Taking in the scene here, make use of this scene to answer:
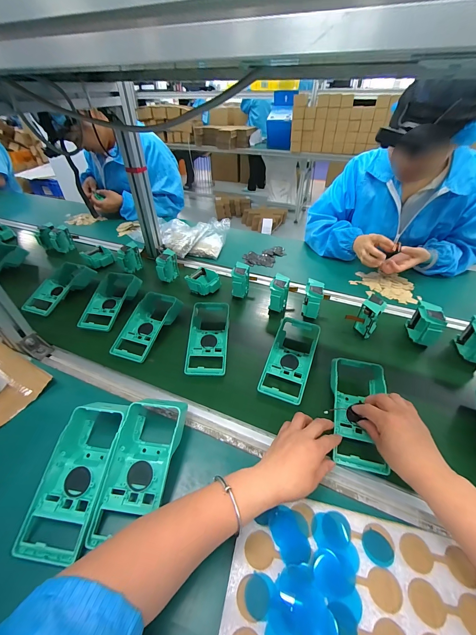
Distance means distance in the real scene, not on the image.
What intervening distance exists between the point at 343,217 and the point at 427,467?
2.675 feet

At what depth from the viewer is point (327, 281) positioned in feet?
2.547

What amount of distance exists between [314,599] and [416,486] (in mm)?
167

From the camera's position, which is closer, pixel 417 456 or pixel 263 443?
pixel 417 456

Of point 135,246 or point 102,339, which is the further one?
point 135,246

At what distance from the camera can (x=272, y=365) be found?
50.6cm

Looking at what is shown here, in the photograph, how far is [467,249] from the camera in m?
0.798

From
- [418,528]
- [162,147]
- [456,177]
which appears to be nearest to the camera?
[418,528]

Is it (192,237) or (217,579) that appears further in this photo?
(192,237)

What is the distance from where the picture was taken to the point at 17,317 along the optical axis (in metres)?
0.515

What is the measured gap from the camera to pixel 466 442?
422 millimetres

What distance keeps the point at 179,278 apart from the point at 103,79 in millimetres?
474

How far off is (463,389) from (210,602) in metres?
0.538

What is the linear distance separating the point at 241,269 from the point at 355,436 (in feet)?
1.483

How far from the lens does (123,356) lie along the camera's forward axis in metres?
0.548

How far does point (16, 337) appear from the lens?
53.1 centimetres

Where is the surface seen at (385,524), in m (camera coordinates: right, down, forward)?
(0.185, 0.260, 0.326)

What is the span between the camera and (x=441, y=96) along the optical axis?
53.8 centimetres

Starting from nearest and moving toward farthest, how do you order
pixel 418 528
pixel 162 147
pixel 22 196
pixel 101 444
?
pixel 418 528
pixel 101 444
pixel 162 147
pixel 22 196

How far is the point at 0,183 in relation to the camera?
73.92 inches

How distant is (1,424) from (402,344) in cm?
79.8

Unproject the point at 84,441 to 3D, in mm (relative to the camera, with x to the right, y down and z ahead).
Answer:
(-239, 192, 403)

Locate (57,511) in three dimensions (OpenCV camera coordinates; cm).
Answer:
(-23.0, 24.6, 32.9)
